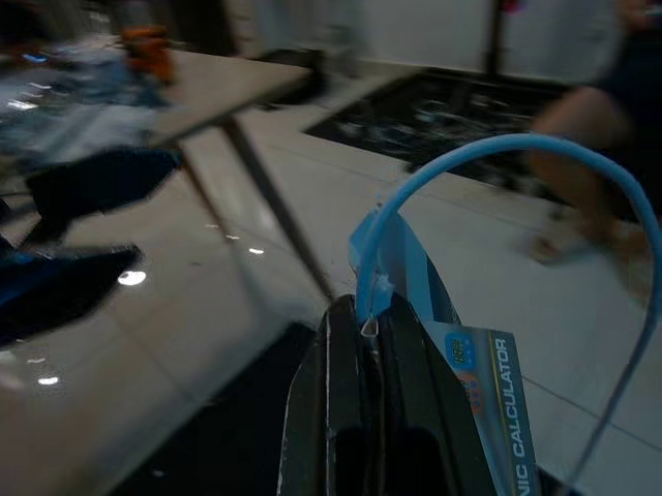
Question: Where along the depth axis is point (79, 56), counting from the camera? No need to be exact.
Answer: Approx. 92 centimeters

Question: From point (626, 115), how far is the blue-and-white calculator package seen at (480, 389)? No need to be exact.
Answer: Approx. 111 centimeters

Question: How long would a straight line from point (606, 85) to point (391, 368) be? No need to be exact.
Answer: Approx. 115 centimeters

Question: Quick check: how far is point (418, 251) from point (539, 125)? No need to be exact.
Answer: Approx. 100 centimeters

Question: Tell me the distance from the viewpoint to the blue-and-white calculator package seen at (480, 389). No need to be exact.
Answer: Approx. 11 centimeters

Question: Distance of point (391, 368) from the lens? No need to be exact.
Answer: Approx. 8 centimeters

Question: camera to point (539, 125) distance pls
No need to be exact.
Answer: Approx. 99 centimeters

